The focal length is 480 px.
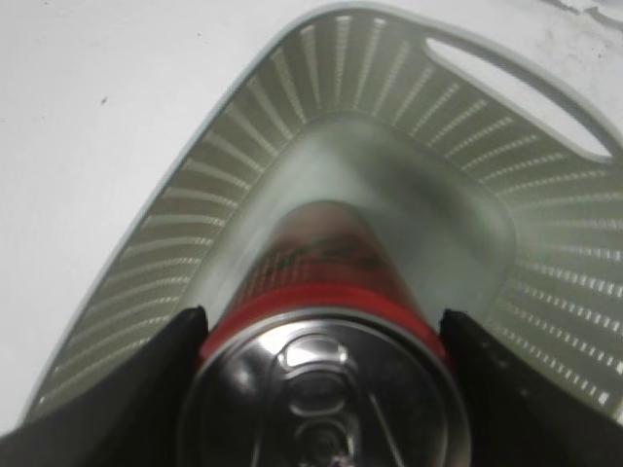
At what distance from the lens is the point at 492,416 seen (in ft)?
0.29

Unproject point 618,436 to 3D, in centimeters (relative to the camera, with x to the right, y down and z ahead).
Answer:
(4.3, 3.1, 6.8)

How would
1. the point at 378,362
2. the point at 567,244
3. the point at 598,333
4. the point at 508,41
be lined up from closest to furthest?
the point at 378,362
the point at 598,333
the point at 567,244
the point at 508,41

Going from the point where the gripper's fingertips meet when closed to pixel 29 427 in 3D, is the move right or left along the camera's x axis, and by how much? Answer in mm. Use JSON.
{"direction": "left", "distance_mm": 44}

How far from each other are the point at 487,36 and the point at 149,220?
16.4 centimetres

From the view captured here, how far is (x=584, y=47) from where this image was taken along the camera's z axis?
0.21 metres

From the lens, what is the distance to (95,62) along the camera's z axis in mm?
221

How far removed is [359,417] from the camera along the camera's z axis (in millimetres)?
85

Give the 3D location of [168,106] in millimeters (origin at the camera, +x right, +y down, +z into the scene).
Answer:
(-66, -51, 222)

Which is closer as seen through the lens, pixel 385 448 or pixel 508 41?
pixel 385 448

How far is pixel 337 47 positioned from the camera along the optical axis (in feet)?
0.54

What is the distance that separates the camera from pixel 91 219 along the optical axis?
0.23 m

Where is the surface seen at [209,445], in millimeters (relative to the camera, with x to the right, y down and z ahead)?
(-18, 41, 87)

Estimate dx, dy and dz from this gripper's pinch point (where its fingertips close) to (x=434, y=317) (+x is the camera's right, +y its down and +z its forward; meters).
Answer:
(0.054, 0.014, 0.101)

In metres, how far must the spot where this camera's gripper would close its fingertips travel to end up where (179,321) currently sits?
0.04

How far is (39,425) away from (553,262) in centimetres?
18.2

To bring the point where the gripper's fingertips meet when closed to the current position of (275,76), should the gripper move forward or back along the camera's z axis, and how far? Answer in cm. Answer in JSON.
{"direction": "forward", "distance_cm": 4.4}

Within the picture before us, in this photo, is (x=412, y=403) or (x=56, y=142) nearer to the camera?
(x=412, y=403)

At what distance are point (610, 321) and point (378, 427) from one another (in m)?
0.11

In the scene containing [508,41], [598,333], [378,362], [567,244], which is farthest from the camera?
[508,41]

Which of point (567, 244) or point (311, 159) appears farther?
point (311, 159)

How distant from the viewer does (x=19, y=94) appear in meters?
0.22

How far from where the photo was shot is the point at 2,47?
0.728 feet

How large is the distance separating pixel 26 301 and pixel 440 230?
199 millimetres

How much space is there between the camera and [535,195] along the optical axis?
19.4cm

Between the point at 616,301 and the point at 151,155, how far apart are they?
19.4cm

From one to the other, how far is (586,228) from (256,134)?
0.12 meters
